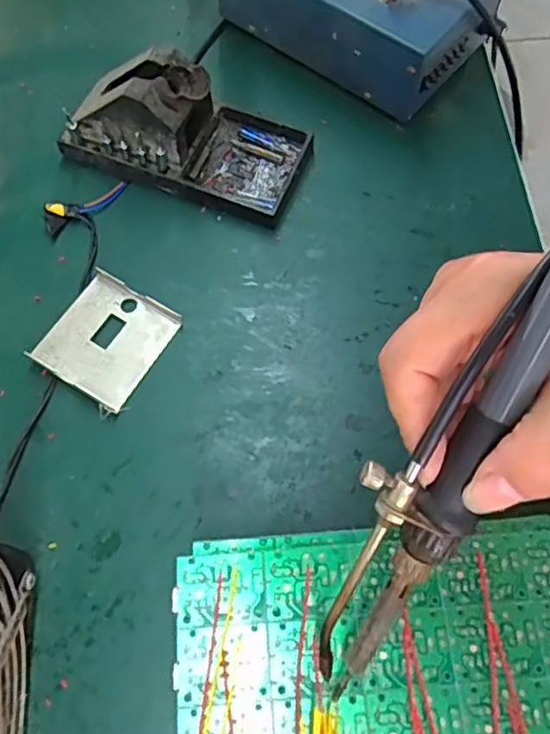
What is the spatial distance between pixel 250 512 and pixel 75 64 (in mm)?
374

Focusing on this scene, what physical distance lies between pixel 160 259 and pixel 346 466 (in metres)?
0.17

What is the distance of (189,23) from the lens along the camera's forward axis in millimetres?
492

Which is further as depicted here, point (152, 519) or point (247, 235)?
point (247, 235)

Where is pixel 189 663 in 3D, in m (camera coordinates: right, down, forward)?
(-0.033, 0.112, 0.262)

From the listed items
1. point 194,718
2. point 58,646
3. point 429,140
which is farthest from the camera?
point 429,140

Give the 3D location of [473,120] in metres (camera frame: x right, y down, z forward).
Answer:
(0.148, -0.182, 0.451)

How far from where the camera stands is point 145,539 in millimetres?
346

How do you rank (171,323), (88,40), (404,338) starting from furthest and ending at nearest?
(88,40) → (171,323) → (404,338)

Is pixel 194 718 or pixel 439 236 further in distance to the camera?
pixel 439 236

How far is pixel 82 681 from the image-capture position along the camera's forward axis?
0.33 m

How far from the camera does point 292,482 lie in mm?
356

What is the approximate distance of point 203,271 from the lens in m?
0.40

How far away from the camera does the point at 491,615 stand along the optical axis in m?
0.27

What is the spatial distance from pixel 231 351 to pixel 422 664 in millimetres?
191

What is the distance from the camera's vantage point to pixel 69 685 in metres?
0.32

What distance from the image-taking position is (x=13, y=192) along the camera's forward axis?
0.43 meters

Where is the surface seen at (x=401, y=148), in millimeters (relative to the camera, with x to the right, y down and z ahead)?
(91, -156, 438)

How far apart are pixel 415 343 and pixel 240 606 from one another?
13.4cm

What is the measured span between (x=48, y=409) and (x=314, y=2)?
1.047ft

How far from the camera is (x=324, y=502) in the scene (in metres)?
0.35

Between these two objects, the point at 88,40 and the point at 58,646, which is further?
the point at 88,40

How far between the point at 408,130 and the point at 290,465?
255mm
